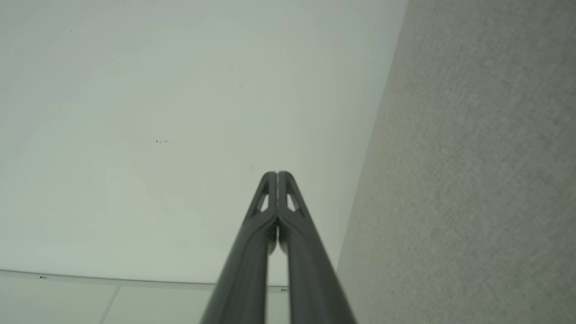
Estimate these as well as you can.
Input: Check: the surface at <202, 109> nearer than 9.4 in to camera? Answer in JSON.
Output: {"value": false}
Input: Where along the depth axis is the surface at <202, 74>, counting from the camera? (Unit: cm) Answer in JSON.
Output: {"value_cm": 47.1}
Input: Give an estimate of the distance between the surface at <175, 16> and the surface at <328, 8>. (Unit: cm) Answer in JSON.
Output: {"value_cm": 26.9}
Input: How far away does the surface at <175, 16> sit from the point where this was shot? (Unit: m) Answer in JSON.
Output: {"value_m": 0.429}
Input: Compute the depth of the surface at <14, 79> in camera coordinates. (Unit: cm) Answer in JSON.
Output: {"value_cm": 46.3}
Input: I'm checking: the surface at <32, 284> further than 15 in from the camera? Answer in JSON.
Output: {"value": true}
